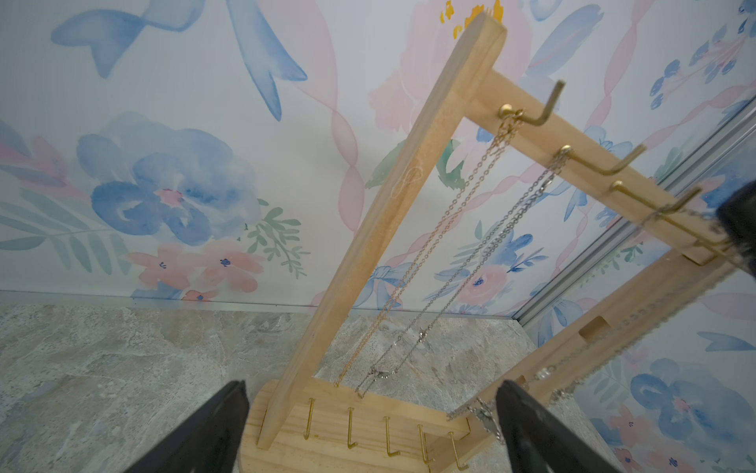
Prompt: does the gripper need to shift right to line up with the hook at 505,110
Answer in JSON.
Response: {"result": true}

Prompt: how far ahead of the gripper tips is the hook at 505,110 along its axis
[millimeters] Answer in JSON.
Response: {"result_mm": 73}

